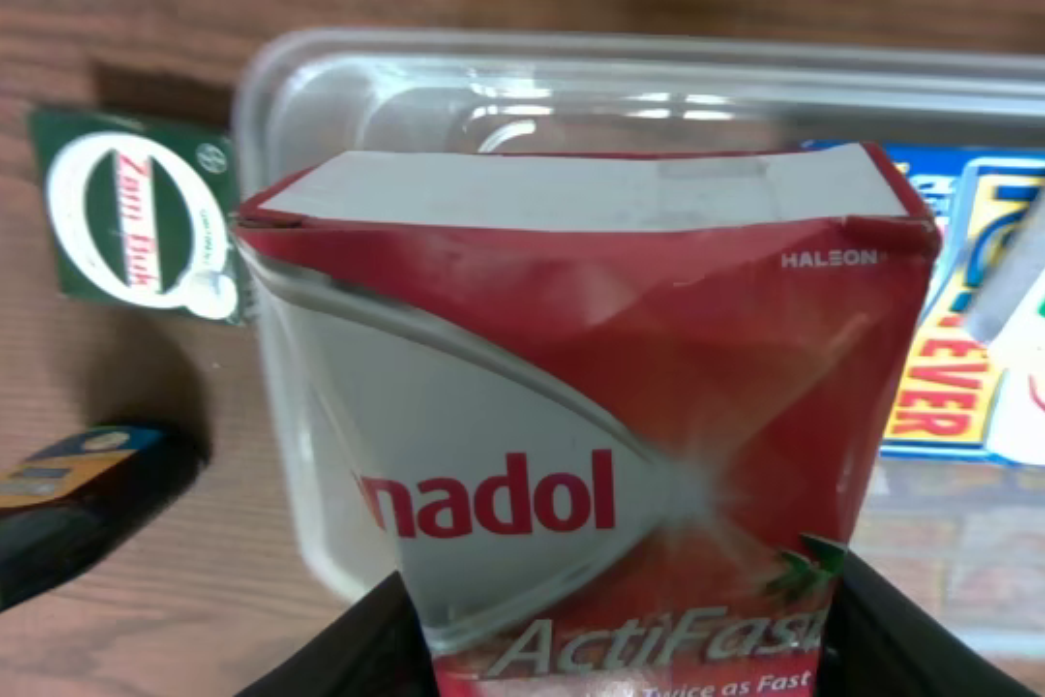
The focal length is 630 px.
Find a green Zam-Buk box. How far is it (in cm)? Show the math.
Location: (136, 173)
Opposite edges: (123, 303), (149, 121)
Size in the image = √((149 − 123)² + (303 − 121)²) = 184 px
True size ≈ 6.2 cm
Depth = focal length × true size ÷ size in the image = 630 × 6.2 ÷ 184 = 21.2 cm
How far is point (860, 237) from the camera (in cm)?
6.1
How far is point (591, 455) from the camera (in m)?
0.065
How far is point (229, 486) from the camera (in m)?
0.269
